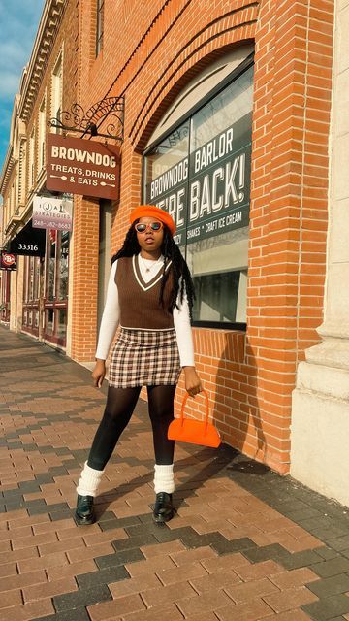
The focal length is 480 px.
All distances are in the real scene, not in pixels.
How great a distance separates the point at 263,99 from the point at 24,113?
19.5 m

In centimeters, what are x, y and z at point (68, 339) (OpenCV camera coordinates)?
(-235, 63, 1065)

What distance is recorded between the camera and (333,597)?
2.14 metres

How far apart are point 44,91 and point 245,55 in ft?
44.7

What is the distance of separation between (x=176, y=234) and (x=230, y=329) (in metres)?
1.98

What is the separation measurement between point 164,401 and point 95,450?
0.50 meters

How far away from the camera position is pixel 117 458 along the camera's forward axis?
4.00 m

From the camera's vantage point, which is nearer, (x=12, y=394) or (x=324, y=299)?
(x=324, y=299)

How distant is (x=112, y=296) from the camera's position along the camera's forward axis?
9.66ft

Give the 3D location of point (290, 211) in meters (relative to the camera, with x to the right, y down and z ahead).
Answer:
(0.83, -0.71, 3.44)

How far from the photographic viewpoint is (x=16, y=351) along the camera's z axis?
12367 millimetres

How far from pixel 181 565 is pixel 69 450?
2.01 metres

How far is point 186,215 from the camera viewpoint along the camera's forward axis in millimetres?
5914

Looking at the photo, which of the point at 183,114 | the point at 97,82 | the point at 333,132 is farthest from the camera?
the point at 97,82

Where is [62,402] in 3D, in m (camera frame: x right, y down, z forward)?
(-1.42, 1.16, 6.10)

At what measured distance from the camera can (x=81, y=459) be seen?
394 cm

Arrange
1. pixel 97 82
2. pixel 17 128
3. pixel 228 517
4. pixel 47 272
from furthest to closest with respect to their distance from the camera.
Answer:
pixel 17 128 → pixel 47 272 → pixel 97 82 → pixel 228 517

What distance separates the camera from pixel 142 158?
7258 millimetres

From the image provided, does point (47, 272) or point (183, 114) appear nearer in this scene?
point (183, 114)

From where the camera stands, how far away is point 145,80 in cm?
658

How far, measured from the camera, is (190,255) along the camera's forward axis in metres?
5.88

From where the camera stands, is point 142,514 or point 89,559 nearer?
point 89,559

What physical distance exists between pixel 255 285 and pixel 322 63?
5.58 ft
